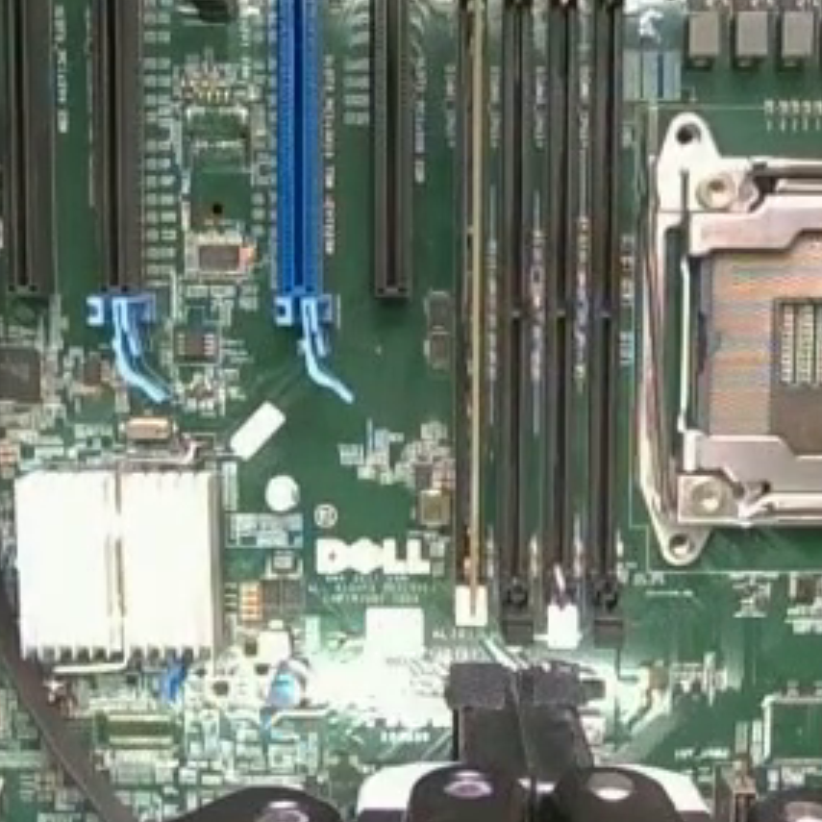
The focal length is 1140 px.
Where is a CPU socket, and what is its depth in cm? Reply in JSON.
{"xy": [803, 327], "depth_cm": 26.1}
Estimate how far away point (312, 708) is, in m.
0.27
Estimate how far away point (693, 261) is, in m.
0.26
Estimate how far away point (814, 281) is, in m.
0.26
